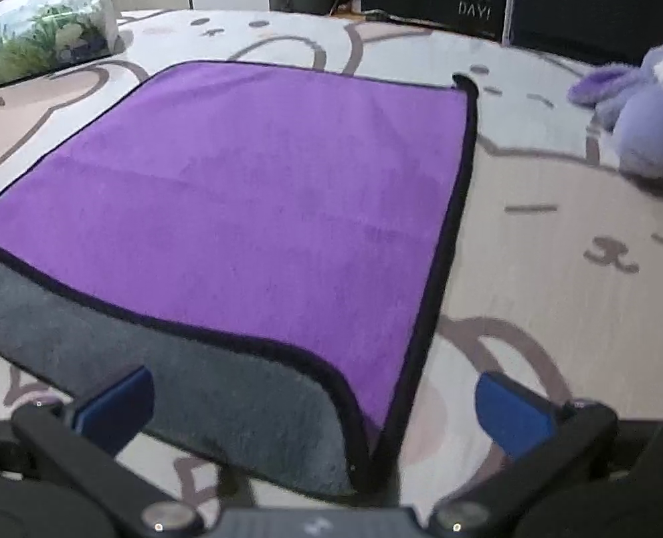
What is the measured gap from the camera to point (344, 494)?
6.71 inches

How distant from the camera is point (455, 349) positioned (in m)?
0.219

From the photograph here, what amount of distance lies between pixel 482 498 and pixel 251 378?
0.132 m

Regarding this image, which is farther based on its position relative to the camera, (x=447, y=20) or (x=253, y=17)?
(x=447, y=20)

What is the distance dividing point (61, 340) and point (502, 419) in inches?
7.14

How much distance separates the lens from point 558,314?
9.13 inches

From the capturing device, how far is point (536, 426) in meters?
0.101

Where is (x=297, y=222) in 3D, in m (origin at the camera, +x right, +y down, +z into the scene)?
(-0.019, -0.026, 0.277)

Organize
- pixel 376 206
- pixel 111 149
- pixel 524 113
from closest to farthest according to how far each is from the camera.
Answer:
pixel 376 206 → pixel 111 149 → pixel 524 113

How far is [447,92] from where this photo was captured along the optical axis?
392mm

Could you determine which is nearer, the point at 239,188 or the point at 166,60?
the point at 239,188

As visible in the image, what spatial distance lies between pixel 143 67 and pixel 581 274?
0.445 metres

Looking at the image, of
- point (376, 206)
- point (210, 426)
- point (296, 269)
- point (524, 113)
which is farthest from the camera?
point (524, 113)

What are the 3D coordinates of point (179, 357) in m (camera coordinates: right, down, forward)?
(-0.061, 0.036, 0.194)

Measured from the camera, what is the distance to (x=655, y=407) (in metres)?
0.190

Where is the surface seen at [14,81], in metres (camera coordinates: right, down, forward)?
(-0.371, -0.219, 0.467)

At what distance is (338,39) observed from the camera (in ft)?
1.612

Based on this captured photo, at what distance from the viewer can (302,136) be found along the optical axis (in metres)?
0.339

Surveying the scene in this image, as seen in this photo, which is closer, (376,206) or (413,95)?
(376,206)

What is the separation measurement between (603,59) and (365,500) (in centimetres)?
116.0

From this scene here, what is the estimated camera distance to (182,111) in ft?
1.213

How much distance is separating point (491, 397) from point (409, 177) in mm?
203

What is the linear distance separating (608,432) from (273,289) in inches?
7.21
